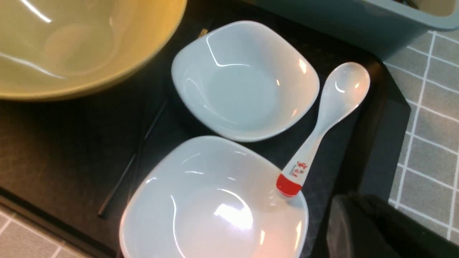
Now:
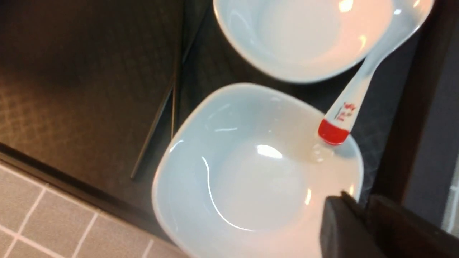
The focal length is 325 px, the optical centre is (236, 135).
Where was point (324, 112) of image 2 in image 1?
[280, 167]
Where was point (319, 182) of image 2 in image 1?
[272, 227]
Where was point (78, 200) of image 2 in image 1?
[43, 232]
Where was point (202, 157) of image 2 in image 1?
[171, 195]
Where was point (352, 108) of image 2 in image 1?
[304, 166]
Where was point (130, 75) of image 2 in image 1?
[110, 120]
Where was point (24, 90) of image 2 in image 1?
[5, 125]
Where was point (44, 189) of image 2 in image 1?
[10, 220]
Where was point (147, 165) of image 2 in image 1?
[116, 202]
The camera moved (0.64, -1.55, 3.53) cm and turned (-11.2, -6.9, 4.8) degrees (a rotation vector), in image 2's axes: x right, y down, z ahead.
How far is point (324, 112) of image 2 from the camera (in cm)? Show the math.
Match in image 1: (280, 167)
Lens distortion: small
Corrected for the turn = (280, 167) rotated by (11.2, 6.9, -4.8) degrees = (321, 98)
Parallax in y = 98 - 112 = -14 px
Pixels from centre = 98 - 135 = -37 px
Depth = (focal length · move down - pixels from centre · move ahead) / parallax = (325 · (-1.55) - (-37) · 3.53) / (-14) = (-503.75 - (-130.61)) / (-14) = -373.14 / (-14) = 26.7 cm
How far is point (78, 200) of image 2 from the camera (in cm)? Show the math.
Match in image 1: (43, 232)
Lens distortion: small
Corrected for the turn = (43, 232) rotated by (11.2, 6.9, -4.8) degrees = (104, 175)
Parallax in x = 104 - 78 = 26 px
Pixels from centre = 104 - 236 = -132 px
Depth = (focal length · move right - pixels from centre · move ahead) / parallax = (325 · 0.64 - (-132) · 3.53) / 26 = (208 - (-465.96)) / 26 = 673.96 / 26 = 25.9 cm
